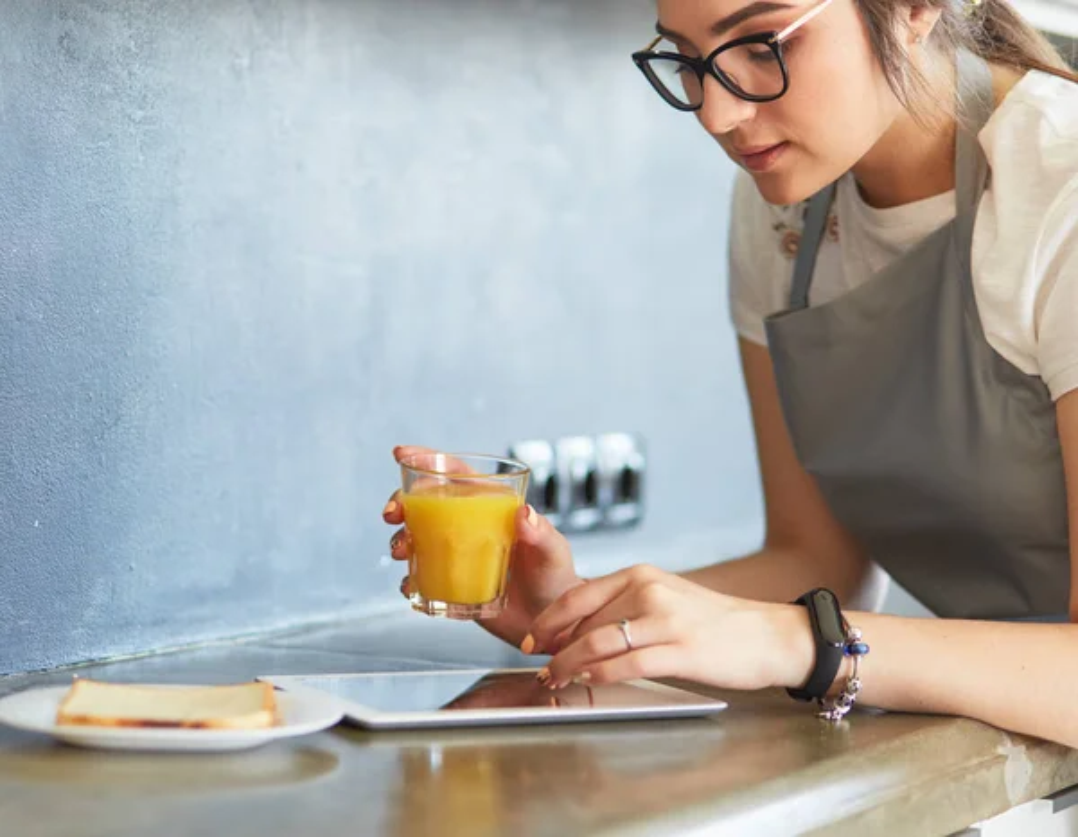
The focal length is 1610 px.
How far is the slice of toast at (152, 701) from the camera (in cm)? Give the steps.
Endpoints: (60, 702), (276, 705)
True size ≈ 15.6 cm
Apparent size = √((276 - 60)² + (705 - 702)²) = 216 px
Distance = focal length × true size / apparent size = 1610 × 15.6 / 216 = 116.3 cm
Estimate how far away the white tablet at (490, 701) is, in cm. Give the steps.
Endpoints: (259, 677), (723, 709)
True size ≈ 37.5 cm
Apparent size = √((723 - 259)² + (709 - 677)²) = 465 px
Distance = focal length × true size / apparent size = 1610 × 37.5 / 465 = 129.8 cm
